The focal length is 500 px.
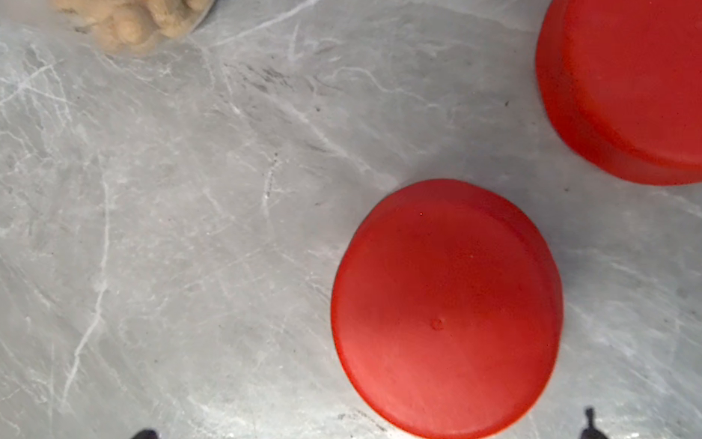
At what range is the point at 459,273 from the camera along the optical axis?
14.0 cm

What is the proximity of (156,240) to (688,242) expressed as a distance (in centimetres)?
18.6

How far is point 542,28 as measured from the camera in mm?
152

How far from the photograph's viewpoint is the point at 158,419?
0.21 metres

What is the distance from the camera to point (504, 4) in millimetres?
159

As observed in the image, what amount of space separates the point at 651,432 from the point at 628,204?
66 millimetres

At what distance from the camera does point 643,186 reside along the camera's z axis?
0.15m

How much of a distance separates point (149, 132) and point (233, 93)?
3.9 centimetres

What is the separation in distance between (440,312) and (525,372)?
0.03 metres

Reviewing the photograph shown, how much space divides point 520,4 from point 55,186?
0.19 m

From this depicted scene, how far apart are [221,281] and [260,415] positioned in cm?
4.8

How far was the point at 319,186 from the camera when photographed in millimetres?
182

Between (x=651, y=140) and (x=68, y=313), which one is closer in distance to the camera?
(x=651, y=140)

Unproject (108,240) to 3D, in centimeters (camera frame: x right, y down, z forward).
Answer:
(-9.7, 0.7, 20.8)

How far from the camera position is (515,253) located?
0.448 ft

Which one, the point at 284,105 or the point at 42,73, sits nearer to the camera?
the point at 284,105

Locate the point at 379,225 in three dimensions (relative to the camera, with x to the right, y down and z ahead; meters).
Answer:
(0.008, 0.001, 0.145)

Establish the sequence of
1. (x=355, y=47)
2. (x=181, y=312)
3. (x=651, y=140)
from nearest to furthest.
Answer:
(x=651, y=140) < (x=355, y=47) < (x=181, y=312)

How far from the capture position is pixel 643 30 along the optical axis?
0.12 metres

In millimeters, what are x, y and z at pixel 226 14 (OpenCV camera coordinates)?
(-47, -73, 186)

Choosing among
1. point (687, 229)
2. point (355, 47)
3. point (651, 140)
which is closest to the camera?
point (651, 140)

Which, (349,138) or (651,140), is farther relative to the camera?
(349,138)

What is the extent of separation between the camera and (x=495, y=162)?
164mm
